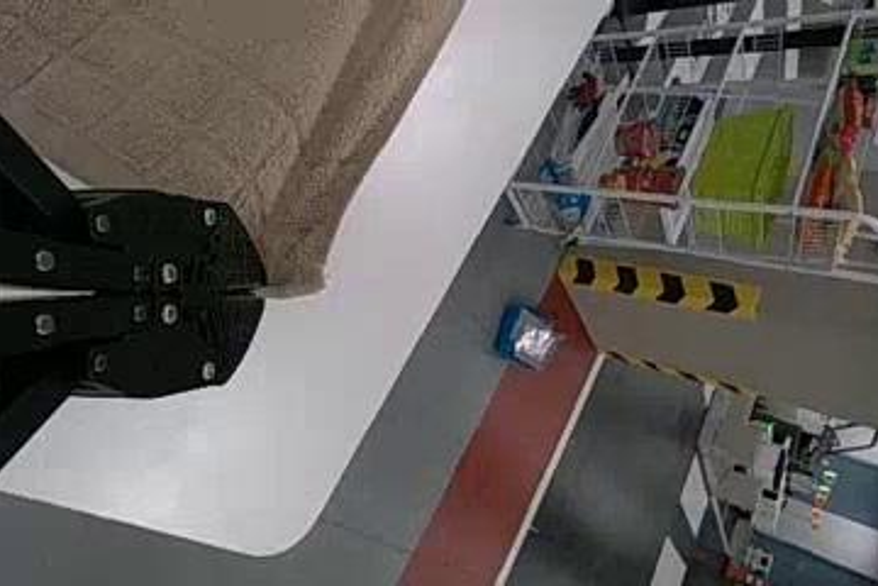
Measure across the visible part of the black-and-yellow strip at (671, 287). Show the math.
True size ≈ 78.7 cm
Edge pixels: (562, 268), (757, 303)
Apparent size = √((757 − 562)² + (303 − 268)²) = 198 px
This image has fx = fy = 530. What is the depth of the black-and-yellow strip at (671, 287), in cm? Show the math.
Depth = focal length × true size / apparent size = 530 × 78.7 / 198 = 210.7 cm
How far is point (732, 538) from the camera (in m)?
9.25
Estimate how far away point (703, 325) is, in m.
2.19
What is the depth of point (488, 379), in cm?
216.2
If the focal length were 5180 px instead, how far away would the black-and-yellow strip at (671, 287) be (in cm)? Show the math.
Depth = focal length × true size / apparent size = 5180 × 78.7 / 198 = 2058.9 cm
